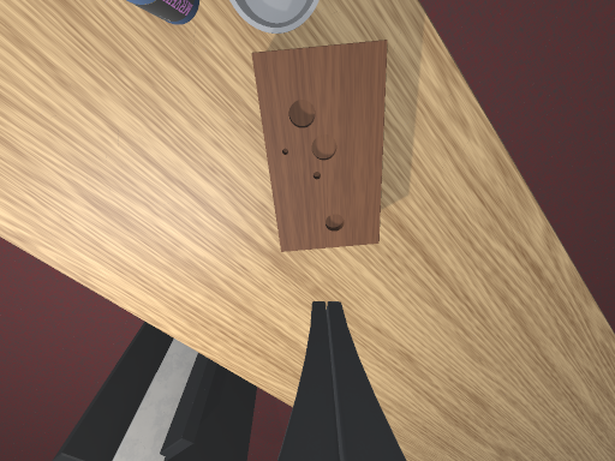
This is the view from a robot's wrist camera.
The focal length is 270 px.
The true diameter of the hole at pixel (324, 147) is 2.5 centimeters.
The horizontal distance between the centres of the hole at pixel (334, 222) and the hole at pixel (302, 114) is 12.2 centimeters.
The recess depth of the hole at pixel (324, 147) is 0.7 centimeters.
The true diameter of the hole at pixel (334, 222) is 2.2 centimeters.
